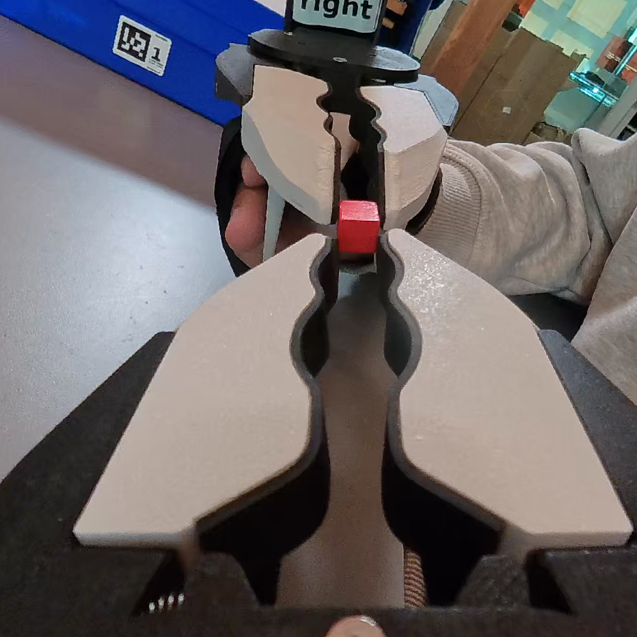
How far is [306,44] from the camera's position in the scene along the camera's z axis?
0.223 metres

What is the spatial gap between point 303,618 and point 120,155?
346 mm

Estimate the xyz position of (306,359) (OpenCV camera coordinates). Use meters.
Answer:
(-0.002, 0.007, 0.098)

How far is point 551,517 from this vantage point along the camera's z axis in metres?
0.065

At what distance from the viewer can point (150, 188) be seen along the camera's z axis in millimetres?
336

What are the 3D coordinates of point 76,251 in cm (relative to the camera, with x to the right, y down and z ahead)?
(-11.1, -3.3, 26.6)

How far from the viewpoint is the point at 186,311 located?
269 millimetres

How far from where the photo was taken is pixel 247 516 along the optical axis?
69 mm

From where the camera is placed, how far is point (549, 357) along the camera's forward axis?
0.087m

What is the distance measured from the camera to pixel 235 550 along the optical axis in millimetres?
70

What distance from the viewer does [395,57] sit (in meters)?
0.233

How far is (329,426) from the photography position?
253 millimetres

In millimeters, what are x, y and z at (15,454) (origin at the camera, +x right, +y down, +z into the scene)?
(-93, 41, 185)
